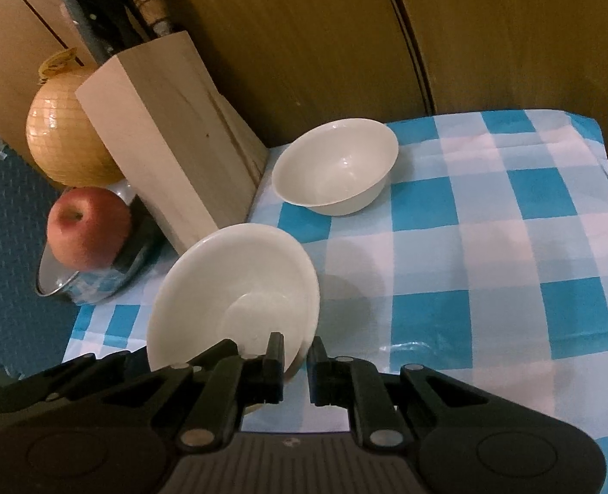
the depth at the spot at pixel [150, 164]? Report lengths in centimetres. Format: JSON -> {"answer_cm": 26}
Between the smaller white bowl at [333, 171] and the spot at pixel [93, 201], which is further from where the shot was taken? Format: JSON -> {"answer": "smaller white bowl at [333, 171]"}
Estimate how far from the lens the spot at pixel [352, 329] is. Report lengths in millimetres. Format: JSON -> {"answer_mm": 221}
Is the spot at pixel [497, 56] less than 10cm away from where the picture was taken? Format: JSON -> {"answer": false}
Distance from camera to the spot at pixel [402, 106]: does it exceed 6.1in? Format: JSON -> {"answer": true}
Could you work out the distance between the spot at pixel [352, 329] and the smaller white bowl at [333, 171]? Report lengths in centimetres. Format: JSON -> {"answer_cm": 16}
